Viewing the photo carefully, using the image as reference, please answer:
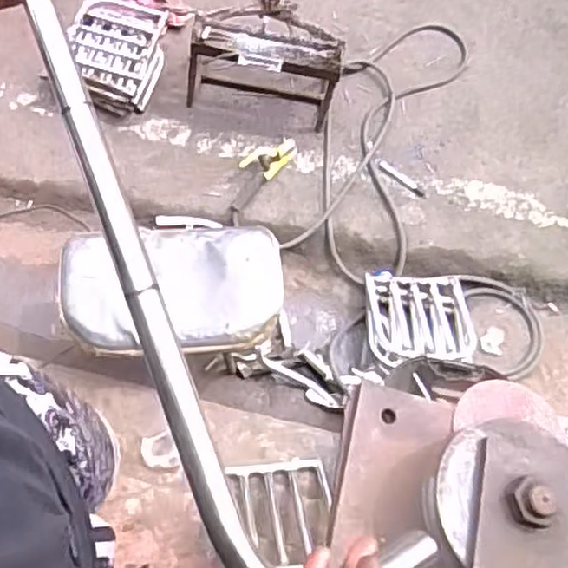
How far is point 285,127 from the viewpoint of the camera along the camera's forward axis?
75.30 inches

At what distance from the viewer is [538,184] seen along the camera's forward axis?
1924 mm

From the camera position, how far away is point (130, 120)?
6.038ft

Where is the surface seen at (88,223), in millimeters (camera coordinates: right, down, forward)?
(-529, -166, 1786)

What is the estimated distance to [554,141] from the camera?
78.07 inches

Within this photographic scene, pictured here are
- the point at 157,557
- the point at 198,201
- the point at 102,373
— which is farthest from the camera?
the point at 198,201

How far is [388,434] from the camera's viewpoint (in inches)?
24.82

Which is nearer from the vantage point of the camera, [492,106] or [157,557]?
[157,557]

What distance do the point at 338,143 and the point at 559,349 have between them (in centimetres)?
77.1

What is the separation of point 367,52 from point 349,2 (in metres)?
0.21

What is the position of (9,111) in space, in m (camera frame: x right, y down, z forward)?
(-0.774, -0.487, 1.814)

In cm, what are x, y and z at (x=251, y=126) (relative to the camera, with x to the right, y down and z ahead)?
(-9.4, -45.7, 191.5)

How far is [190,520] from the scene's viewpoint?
1437mm

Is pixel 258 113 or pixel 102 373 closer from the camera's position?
pixel 102 373

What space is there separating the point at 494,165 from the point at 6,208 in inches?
53.23

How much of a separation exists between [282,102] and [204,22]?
1.131ft

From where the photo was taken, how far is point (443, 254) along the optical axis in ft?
6.00

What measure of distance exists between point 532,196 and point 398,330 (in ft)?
1.84

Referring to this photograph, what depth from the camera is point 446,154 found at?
1.93 meters

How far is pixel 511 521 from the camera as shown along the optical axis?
1.766 ft

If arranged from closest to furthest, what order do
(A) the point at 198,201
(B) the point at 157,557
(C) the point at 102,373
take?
(B) the point at 157,557
(C) the point at 102,373
(A) the point at 198,201

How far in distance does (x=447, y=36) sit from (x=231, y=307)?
119.2cm
